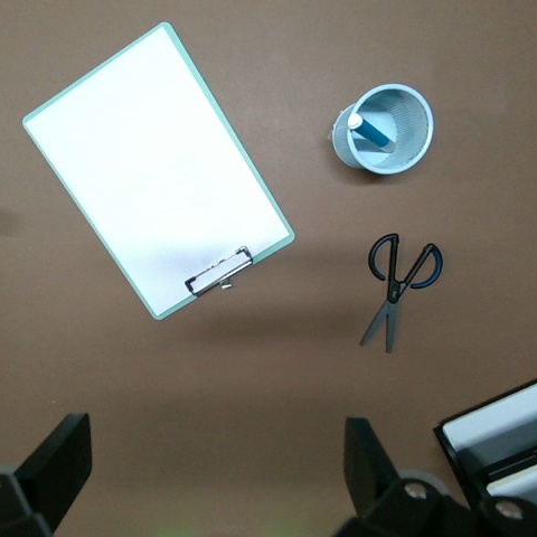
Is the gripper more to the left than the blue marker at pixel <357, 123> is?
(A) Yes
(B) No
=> A
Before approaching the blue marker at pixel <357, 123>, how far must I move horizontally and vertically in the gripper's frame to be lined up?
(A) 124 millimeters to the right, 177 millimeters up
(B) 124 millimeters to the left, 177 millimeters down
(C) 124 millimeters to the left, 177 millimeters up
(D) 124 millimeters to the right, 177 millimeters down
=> A
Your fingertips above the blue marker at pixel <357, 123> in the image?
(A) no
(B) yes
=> A
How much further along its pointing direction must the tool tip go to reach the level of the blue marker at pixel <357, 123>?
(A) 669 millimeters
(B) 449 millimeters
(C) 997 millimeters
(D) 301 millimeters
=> D
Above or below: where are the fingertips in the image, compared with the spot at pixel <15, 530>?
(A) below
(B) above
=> B
